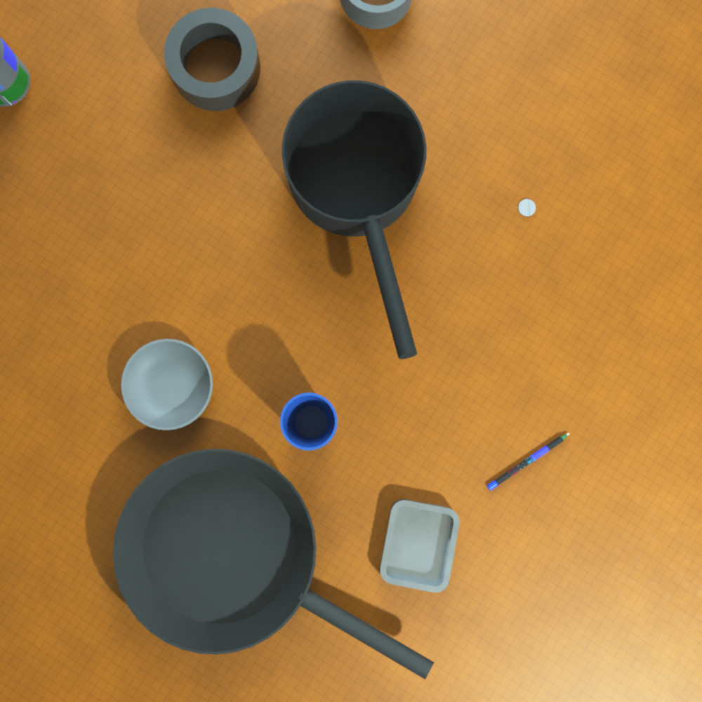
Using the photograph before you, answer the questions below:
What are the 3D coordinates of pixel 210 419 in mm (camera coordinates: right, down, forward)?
(-175, 85, 1164)

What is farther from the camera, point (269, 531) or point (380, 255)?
point (269, 531)

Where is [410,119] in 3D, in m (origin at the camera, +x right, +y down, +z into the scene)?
(0.071, -0.278, 1.124)

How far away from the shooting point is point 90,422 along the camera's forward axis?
45.74 inches

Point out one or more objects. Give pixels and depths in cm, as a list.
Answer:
- bowl (166, 384): 116.3 cm

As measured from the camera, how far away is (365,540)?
3.785 ft

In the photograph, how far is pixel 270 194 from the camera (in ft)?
3.898

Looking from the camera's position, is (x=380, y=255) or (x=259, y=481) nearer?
(x=380, y=255)

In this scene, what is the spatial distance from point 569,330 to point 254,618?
0.528 meters

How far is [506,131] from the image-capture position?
1.198 m

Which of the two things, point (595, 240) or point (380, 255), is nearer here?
point (380, 255)

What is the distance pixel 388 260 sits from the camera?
107.9 centimetres

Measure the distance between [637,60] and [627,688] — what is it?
790 millimetres

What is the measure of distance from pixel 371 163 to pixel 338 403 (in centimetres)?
30.6

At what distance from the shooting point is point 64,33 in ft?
3.944

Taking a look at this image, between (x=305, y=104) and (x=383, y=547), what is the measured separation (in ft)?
1.772

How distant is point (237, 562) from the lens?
45.11 inches

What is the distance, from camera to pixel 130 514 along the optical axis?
1.119 metres
